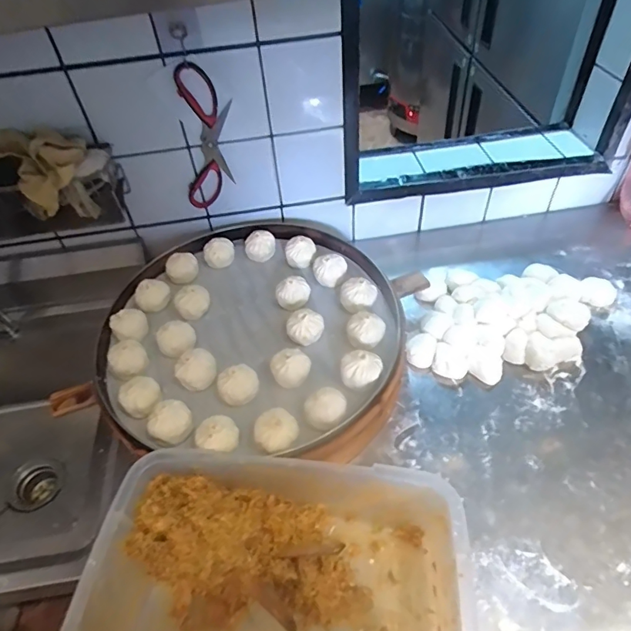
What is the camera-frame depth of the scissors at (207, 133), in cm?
82.5
